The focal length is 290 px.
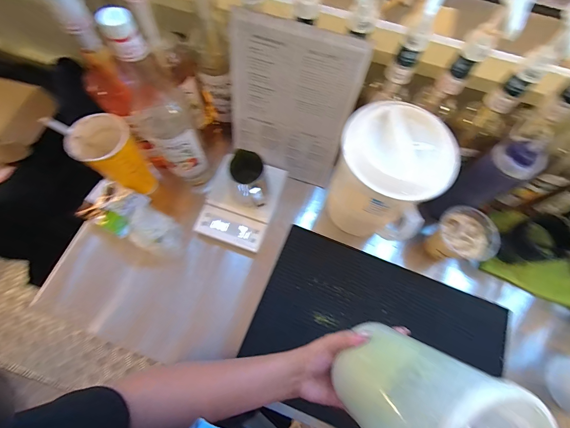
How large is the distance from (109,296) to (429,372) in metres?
1.323

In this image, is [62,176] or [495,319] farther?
[62,176]

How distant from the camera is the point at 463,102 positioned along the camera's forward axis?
1.451 ft

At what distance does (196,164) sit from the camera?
54.7 cm

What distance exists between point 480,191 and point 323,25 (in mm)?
380

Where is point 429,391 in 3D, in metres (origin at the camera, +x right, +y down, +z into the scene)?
(0.124, 0.152, 0.245)

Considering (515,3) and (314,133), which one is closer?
(515,3)

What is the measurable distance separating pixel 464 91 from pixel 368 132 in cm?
17.4

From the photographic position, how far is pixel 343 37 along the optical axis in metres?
0.399

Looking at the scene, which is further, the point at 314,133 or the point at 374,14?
the point at 314,133

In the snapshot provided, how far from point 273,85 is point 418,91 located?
0.769 feet

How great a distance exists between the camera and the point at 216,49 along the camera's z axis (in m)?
0.500

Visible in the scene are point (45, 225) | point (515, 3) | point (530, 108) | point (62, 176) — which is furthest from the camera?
point (45, 225)

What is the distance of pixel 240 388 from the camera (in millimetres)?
360

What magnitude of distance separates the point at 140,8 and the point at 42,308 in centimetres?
129.9

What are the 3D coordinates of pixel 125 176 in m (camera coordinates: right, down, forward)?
(-0.277, -0.066, 0.508)

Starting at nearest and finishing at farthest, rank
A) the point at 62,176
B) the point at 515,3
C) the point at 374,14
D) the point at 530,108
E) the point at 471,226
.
1. the point at 515,3
2. the point at 374,14
3. the point at 530,108
4. the point at 471,226
5. the point at 62,176

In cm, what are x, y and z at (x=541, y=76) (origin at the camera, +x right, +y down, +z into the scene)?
(31.2, -16.7, 34.7)

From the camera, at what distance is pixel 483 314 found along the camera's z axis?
0.533 metres

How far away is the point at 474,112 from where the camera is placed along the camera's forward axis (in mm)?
443

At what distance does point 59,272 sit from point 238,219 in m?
1.060

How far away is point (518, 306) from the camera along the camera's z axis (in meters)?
0.719

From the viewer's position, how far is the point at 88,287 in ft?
4.044
